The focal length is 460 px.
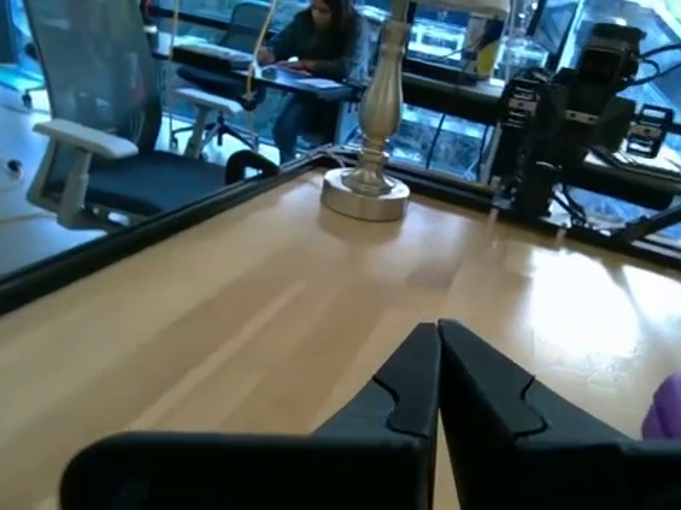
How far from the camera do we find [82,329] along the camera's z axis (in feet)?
1.173

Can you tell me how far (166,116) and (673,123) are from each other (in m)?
1.842

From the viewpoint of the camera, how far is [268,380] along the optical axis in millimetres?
334

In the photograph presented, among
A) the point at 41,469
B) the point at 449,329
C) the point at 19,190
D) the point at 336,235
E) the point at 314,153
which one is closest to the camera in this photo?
the point at 449,329

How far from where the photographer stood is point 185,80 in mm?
2274

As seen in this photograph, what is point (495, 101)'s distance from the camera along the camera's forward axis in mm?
1000

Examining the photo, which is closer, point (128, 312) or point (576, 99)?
point (128, 312)

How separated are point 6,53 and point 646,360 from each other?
5.011m

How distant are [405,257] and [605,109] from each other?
0.920 ft

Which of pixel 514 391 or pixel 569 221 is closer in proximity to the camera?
pixel 514 391

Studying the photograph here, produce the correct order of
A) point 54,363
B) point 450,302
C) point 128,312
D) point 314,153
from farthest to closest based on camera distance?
point 314,153, point 450,302, point 128,312, point 54,363

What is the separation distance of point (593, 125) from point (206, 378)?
479 mm

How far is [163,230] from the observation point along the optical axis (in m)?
0.505

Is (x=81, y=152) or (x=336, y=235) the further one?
(x=81, y=152)

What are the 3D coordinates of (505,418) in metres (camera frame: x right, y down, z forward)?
(0.022, 0.022, 0.059)

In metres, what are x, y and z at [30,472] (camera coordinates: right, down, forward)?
(-0.161, 0.114, 0.252)

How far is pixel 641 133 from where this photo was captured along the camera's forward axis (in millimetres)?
496

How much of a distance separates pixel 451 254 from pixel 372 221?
0.122 metres

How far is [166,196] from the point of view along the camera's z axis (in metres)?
1.482

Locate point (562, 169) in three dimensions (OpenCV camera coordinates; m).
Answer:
(0.340, -0.131, 0.675)

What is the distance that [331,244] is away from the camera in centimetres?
55.0

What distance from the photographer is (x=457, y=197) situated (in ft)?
2.496

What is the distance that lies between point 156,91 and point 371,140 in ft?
4.584
